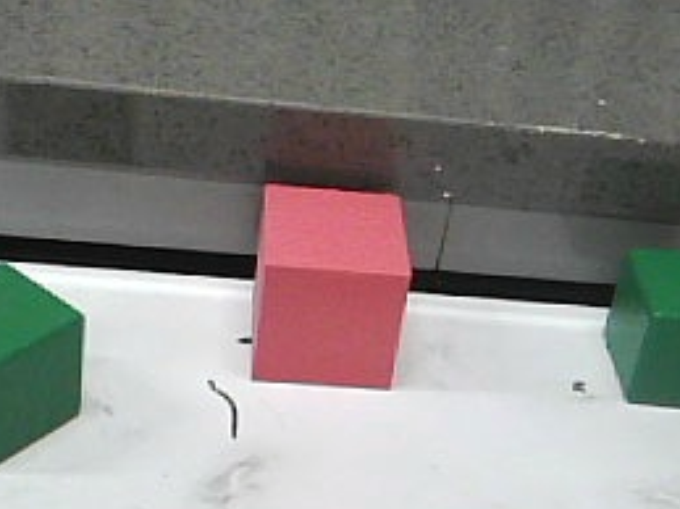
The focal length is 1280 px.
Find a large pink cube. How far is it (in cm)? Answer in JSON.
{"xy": [332, 287], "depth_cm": 51.5}
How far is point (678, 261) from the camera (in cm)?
56.9
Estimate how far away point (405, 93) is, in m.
0.578
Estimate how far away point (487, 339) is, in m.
0.584
